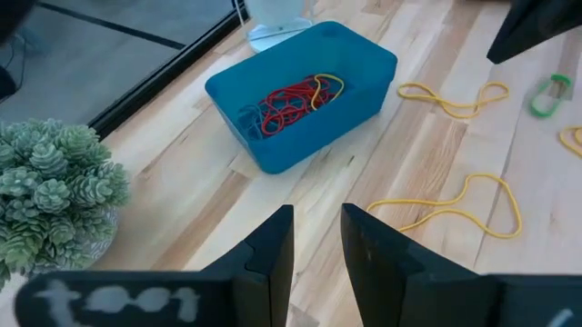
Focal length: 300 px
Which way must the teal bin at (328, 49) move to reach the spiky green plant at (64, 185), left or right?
left
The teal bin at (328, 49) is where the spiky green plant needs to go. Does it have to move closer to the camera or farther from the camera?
farther
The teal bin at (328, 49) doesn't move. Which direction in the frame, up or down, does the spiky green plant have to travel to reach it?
up
